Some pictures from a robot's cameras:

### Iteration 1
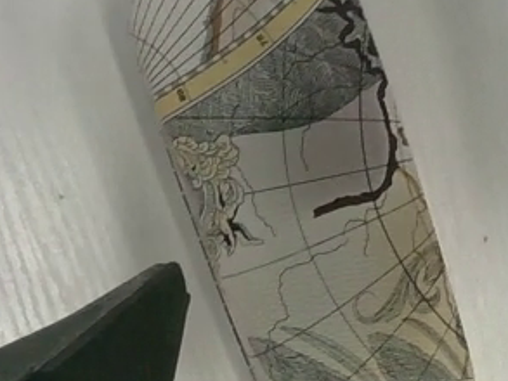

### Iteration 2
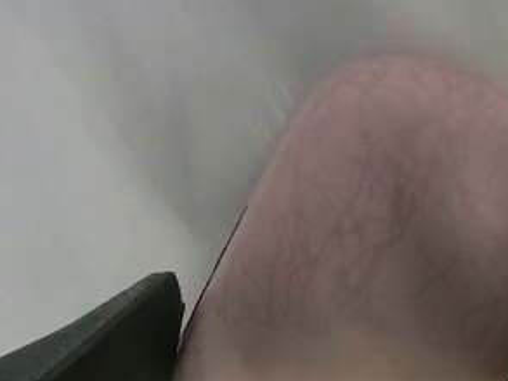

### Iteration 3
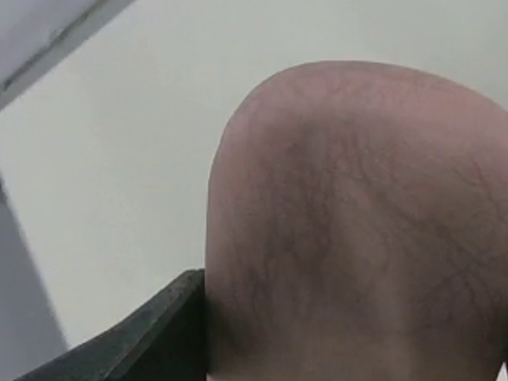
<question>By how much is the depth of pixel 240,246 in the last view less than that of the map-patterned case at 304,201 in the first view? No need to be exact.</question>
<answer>49mm</answer>
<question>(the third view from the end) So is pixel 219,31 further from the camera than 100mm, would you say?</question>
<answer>yes</answer>
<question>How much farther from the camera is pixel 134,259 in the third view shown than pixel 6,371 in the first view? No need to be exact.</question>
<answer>365mm</answer>
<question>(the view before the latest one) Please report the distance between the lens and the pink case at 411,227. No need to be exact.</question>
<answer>approx. 107mm</answer>
